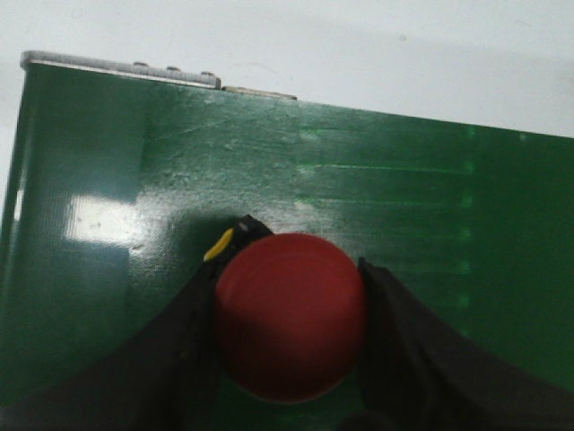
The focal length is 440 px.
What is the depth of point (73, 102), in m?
0.177
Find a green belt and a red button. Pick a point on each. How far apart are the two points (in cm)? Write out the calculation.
Green belt: pixel (404, 206), depth: about 19.3 cm
Red button: pixel (289, 314), depth: about 10.3 cm
Difference in the image plane: about 5.5 cm
Depth difference = 19.3 - 10.3 = 9.0 cm
Straight-line distance = sqrt(difference in the image plane^2 + depth difference^2) = sqrt(5.5^2 + 9.0^2) = 10.5 cm
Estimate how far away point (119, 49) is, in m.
0.251
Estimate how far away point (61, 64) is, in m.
0.177
